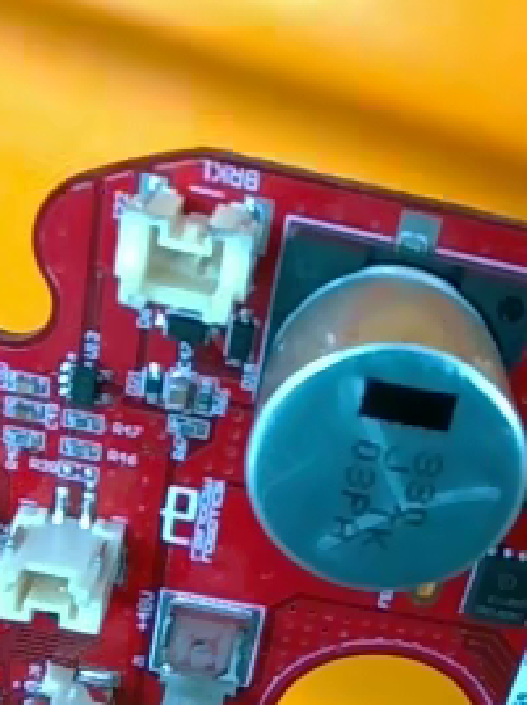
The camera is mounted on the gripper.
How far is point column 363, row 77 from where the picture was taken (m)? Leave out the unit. 0.144
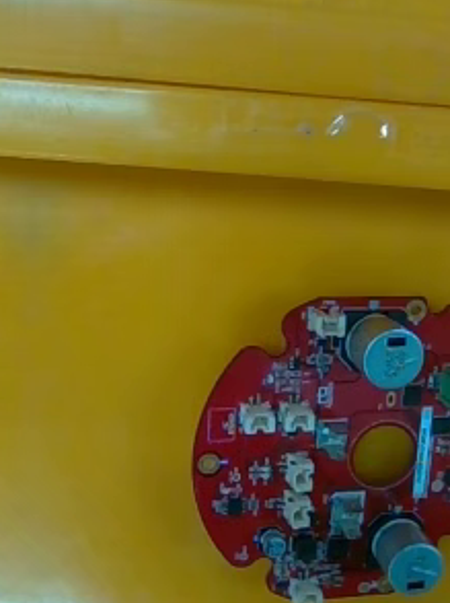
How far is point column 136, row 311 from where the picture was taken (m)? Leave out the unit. 0.219
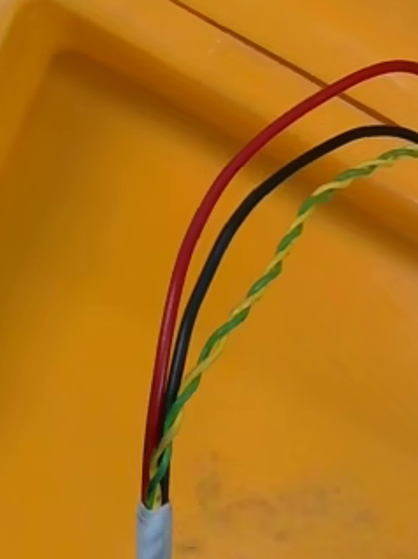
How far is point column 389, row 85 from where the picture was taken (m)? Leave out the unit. 0.197
